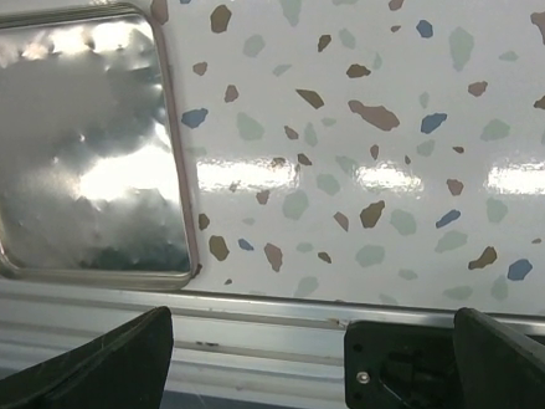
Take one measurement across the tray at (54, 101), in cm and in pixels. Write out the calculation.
True size: about 19.0 cm
Edge pixels: (36, 13), (78, 281)
Size in pixels = sqrt((78 - 36)^2 + (281 - 13)^2) = 271 px
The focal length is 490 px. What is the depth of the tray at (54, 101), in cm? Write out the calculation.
Depth = focal length * true size / size in pixels = 490 * 19.0 / 271 = 34.4 cm
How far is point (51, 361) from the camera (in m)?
0.10
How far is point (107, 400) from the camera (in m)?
0.10
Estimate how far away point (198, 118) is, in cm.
31.1
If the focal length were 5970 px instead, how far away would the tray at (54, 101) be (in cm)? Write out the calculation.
Depth = focal length * true size / size in pixels = 5970 * 19.0 / 271 = 418.6 cm
